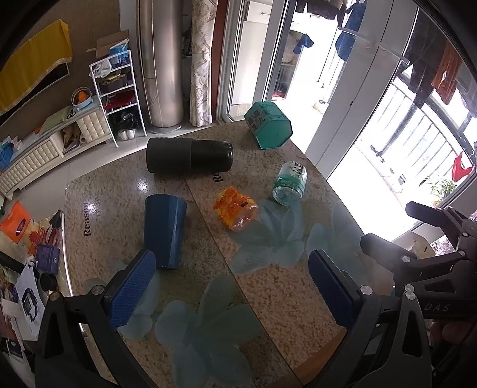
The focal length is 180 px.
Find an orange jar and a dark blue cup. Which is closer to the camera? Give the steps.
Orange jar: at (235, 212), depth ≈ 29.6 cm
Dark blue cup: at (163, 231), depth ≈ 26.3 cm
Comparison: 26.3 < 29.6
Answer: dark blue cup
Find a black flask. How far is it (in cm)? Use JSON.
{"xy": [189, 159], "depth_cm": 34.6}
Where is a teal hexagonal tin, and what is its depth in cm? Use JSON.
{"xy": [268, 125], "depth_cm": 40.0}
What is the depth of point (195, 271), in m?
0.295
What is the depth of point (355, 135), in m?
0.578
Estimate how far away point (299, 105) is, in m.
2.002
